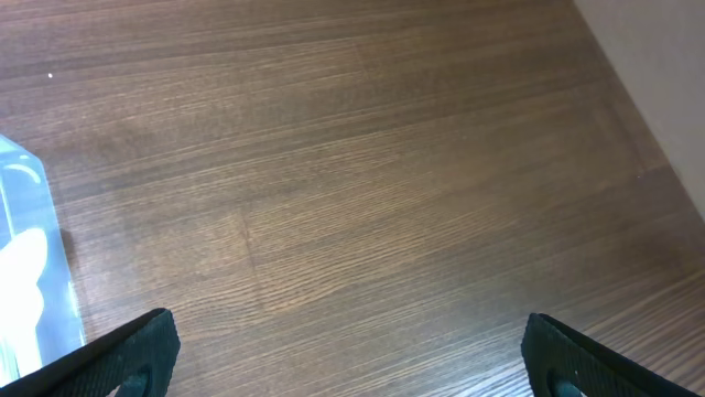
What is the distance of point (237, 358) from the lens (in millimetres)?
295

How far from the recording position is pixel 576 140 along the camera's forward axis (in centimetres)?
41.5

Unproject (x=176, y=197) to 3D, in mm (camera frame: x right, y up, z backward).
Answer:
(-156, -1, -322)

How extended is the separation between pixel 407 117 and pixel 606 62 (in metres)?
0.294

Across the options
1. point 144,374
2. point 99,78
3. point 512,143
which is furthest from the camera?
point 512,143

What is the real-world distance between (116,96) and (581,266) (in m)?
0.496

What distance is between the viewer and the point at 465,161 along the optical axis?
382 millimetres

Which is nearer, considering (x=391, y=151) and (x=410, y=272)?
(x=410, y=272)

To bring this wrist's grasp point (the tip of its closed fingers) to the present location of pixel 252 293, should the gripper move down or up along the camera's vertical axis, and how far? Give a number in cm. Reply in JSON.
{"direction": "down", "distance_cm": 4.9}

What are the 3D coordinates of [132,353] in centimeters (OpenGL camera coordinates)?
(-4.6, -3.3, -7.6)

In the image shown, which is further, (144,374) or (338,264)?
(338,264)

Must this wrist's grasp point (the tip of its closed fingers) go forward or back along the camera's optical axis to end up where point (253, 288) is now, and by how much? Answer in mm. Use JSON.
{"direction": "forward", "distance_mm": 217}

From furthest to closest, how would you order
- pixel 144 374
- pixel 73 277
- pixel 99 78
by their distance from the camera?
pixel 99 78 → pixel 73 277 → pixel 144 374

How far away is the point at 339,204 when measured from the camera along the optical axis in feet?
1.135

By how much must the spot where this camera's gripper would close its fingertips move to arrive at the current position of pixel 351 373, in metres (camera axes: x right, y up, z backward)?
(0.003, -0.116, -0.211)

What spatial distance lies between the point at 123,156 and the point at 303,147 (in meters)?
0.164

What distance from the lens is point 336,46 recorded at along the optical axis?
39.6 cm

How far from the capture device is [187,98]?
350mm

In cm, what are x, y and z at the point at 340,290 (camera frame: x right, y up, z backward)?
(-0.7, -8.4, -32.4)

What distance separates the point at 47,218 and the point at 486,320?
1.306ft

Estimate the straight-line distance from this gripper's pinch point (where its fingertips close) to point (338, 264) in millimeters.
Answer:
237

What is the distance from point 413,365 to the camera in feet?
1.036

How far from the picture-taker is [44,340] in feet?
0.900

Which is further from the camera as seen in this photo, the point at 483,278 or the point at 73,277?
the point at 483,278

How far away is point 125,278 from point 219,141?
14.5cm

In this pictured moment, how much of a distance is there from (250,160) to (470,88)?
260 millimetres

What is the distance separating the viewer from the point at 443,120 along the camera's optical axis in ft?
1.284
